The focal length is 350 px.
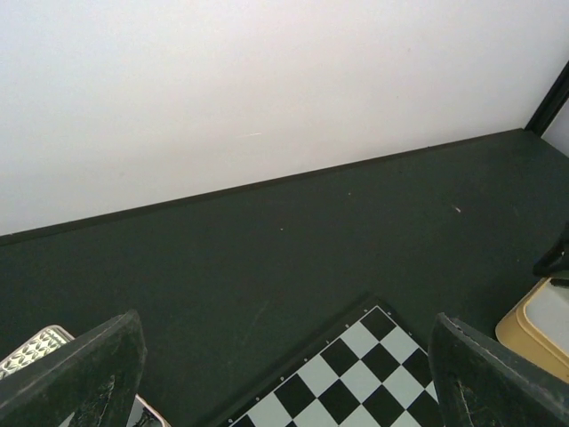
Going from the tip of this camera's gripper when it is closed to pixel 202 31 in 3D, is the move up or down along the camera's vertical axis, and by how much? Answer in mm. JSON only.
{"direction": "up", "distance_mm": 249}

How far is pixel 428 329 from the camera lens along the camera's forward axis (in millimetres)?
419

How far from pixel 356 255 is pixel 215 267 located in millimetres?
195

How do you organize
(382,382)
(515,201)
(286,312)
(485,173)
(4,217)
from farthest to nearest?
(485,173) > (515,201) > (4,217) > (286,312) > (382,382)

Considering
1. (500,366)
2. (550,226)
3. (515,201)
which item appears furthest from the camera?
(515,201)

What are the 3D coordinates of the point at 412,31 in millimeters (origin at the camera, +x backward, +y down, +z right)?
(-501, -267, 183)

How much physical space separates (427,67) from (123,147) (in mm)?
481

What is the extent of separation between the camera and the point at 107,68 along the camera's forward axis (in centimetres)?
39.8

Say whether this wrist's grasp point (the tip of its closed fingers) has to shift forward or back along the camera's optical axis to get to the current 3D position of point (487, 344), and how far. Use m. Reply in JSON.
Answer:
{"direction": "back", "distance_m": 0.022}

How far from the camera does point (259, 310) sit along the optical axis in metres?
0.427

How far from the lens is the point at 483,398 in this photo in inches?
2.78

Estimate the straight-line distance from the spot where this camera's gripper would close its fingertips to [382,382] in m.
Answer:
0.317

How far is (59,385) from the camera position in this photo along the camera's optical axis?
0.202ft

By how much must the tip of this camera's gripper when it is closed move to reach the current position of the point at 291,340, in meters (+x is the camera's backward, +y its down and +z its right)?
(-0.307, 0.111, 0.005)

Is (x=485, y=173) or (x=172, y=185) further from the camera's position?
(x=485, y=173)

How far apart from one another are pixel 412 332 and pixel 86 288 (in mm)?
405

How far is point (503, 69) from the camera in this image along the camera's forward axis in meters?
0.622

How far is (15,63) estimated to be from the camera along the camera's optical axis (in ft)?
1.196

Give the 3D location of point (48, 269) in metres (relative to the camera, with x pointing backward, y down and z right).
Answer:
(-0.458, 0.071, -0.316)

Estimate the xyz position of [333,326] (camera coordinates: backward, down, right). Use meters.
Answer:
(-0.401, 0.128, 0.055)

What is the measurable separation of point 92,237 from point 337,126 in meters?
0.414

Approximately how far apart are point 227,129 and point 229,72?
8.5cm

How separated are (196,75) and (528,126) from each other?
0.730m

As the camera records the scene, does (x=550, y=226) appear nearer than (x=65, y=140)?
No

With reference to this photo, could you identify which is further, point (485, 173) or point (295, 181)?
point (485, 173)

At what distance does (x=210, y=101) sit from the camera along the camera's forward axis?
0.472 metres

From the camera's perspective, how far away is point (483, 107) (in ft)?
2.211
